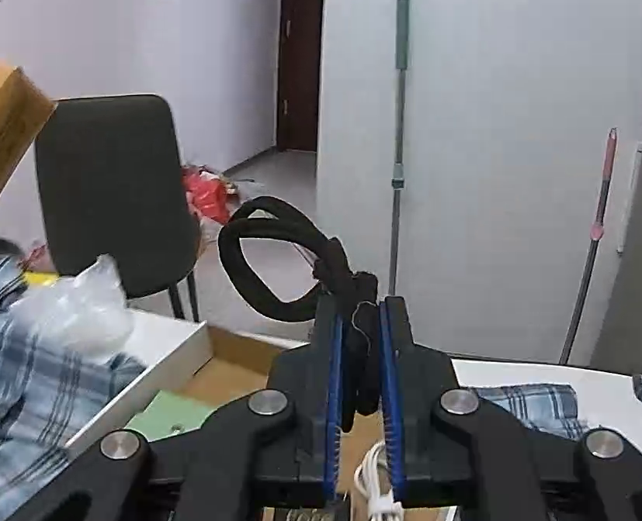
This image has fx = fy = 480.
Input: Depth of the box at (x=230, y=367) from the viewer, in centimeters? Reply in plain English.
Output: It's about 42.7 centimeters away.
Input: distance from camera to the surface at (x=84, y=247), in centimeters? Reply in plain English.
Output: 107.3 centimeters, roughly.
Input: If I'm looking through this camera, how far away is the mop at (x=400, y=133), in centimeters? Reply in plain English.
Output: 127.8 centimeters.
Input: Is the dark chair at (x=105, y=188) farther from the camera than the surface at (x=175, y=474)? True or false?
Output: true
